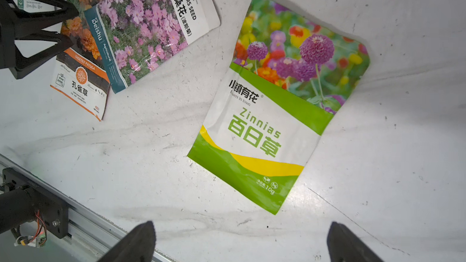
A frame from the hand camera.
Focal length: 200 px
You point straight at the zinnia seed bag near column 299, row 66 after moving 2.1 inches right and 1.8 inches up.
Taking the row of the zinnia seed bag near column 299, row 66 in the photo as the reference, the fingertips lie below it.
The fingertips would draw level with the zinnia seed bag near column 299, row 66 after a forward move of 5.2 inches.
